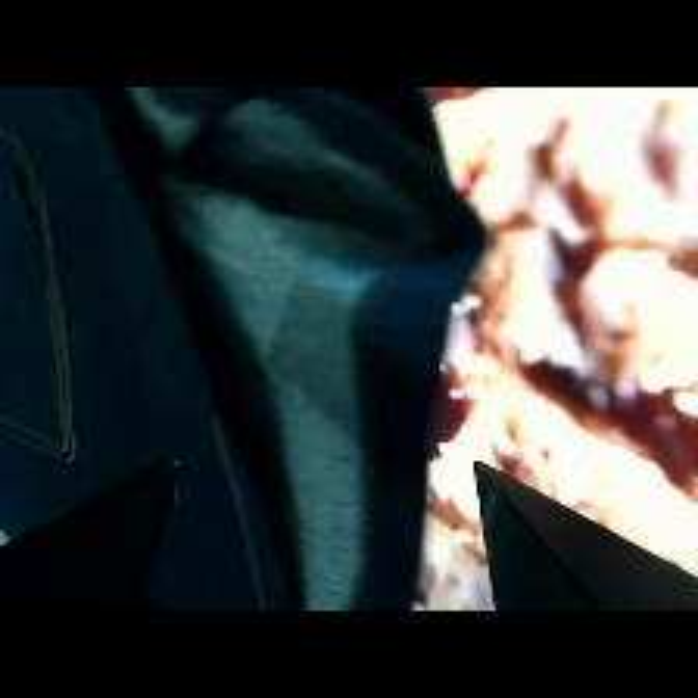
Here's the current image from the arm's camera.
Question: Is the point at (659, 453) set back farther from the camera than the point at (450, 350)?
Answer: No

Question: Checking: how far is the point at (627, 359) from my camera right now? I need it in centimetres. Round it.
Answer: 16 centimeters

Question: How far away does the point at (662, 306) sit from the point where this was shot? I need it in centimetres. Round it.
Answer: 15 centimeters

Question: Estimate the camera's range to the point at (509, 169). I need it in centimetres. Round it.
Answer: 17 centimeters

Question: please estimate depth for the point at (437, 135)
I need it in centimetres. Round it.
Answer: 18 centimeters

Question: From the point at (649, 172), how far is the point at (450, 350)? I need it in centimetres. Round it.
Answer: 7 centimeters

